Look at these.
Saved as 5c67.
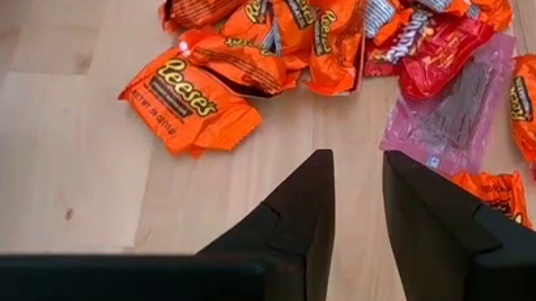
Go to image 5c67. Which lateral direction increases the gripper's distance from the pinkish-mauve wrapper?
Left.
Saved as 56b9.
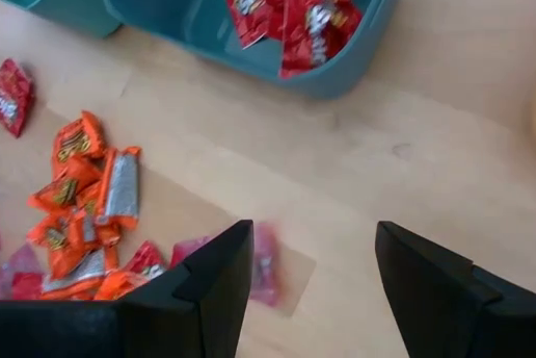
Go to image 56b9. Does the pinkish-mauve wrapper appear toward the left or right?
Left.
